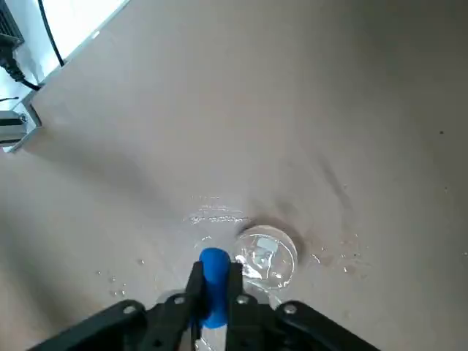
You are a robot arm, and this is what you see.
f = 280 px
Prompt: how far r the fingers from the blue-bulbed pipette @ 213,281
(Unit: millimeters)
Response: The distance separating the blue-bulbed pipette @ 213,281 from the fingertips is 21 mm.

